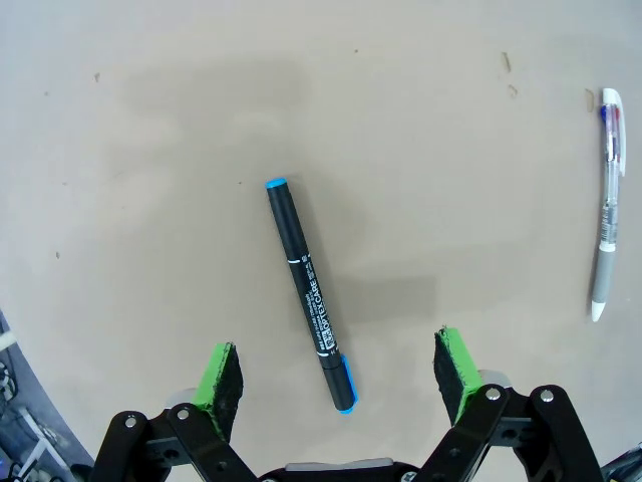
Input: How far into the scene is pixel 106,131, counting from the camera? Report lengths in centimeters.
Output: ~14.1 cm
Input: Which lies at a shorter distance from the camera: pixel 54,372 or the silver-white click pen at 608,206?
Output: the silver-white click pen at 608,206
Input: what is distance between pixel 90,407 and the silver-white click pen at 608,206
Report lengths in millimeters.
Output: ~349 mm
